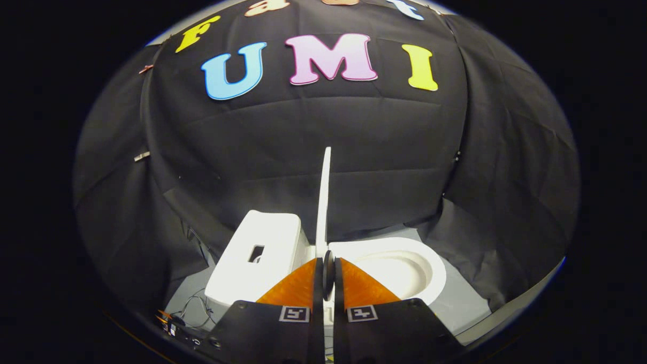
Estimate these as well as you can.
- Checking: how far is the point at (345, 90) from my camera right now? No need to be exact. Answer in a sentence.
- It's about 651 millimeters away.
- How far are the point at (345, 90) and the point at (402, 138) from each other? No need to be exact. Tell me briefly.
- Somewhere around 387 millimeters.
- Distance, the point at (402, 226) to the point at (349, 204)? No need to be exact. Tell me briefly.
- Somewhere around 644 millimeters.
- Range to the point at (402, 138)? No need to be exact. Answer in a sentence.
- The point at (402, 138) sits about 776 millimeters away.
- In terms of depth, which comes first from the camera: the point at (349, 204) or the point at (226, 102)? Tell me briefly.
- Should be the point at (226, 102).
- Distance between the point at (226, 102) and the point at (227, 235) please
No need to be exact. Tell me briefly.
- Close to 1089 millimeters.
